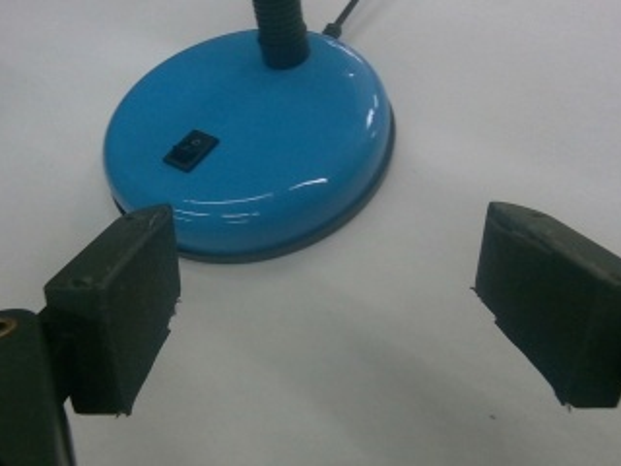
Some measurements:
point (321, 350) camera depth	15 centimetres
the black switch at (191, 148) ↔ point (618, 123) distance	19 centimetres
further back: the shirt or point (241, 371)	No shirt in view
